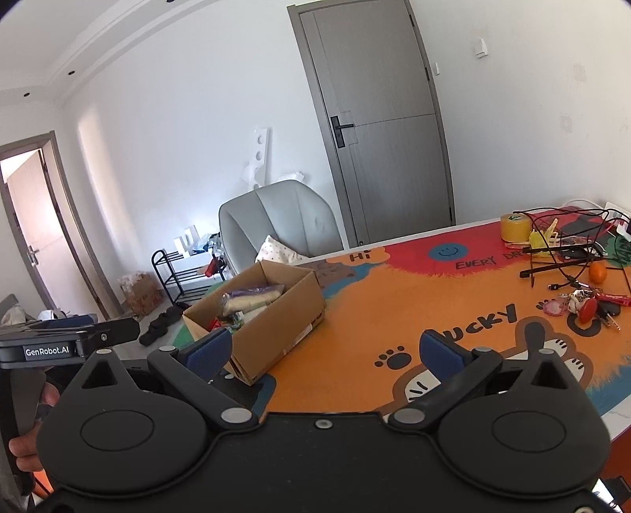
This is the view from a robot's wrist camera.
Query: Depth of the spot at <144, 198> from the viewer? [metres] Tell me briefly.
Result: About 2.20 metres.
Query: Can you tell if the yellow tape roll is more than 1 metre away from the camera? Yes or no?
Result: No.
